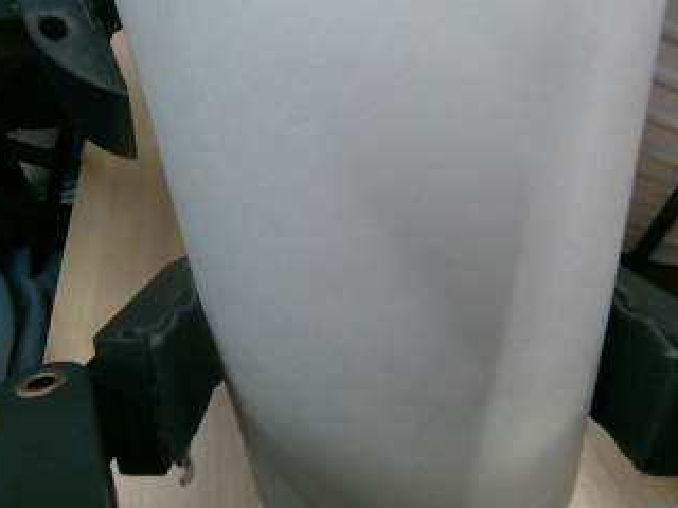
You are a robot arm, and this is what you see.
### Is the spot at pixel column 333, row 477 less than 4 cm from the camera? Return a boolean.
False

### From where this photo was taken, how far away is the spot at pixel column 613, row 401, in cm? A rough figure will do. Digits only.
8

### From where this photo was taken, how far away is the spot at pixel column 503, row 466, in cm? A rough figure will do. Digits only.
7

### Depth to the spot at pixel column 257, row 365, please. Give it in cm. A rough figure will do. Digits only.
7

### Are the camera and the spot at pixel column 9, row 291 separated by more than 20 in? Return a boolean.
False

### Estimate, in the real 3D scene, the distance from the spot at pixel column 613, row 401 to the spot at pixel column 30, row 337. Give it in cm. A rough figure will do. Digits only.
27

